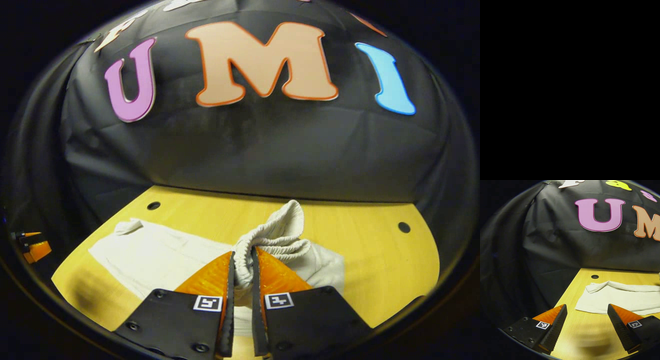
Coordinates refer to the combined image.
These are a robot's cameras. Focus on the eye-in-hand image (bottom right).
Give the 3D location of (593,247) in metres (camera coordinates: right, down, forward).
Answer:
(0.152, -0.173, 0.508)

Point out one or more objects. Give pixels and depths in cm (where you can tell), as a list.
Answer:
- yellow tabletop [582, 335]
- white trousers [627, 299]: 27.5 cm

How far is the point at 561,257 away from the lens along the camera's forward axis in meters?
0.605

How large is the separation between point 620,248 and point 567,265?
1.376 ft

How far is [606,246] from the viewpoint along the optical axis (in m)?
0.469

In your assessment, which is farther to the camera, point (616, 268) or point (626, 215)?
point (616, 268)

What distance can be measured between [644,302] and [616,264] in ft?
1.221

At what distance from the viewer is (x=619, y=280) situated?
0.439 metres

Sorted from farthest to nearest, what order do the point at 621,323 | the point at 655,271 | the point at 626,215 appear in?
the point at 655,271 → the point at 626,215 → the point at 621,323

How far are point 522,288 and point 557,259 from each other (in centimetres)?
35.4

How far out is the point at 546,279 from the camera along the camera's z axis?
621mm

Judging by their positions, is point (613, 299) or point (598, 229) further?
point (598, 229)

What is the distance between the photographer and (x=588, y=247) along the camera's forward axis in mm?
516

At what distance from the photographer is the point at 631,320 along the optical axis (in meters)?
0.061

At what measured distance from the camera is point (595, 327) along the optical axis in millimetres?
205

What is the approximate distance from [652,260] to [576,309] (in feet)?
2.193

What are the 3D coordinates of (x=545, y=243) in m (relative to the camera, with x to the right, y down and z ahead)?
(-0.186, -0.212, 0.540)

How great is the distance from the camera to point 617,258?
0.489m
